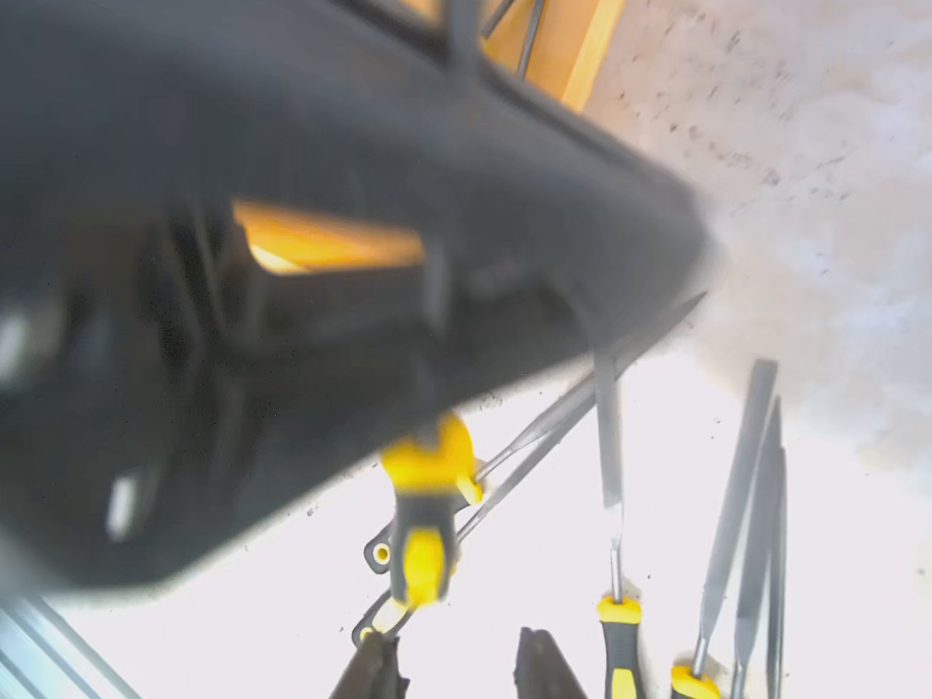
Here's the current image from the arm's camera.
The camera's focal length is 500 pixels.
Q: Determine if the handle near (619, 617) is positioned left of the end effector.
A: No
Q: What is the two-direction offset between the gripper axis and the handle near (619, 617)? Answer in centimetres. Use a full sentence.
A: To center the handle near (619, 617) on the tool axis, the gripper moves 6.3 cm to the right and 9.0 cm down.
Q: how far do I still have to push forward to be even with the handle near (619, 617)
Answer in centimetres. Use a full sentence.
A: Along the gripper's pointing direction, the handle near (619, 617) lies ahead of the fingertips by 7.1 cm.
